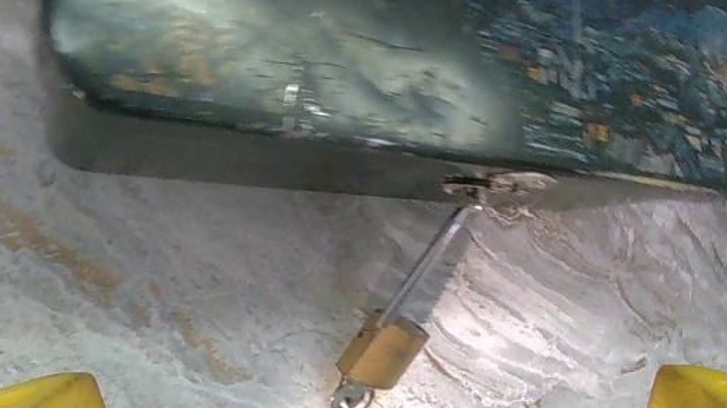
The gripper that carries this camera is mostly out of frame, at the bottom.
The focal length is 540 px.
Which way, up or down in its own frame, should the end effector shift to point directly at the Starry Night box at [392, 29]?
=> up
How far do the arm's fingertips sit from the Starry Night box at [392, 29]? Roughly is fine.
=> roughly 8 cm
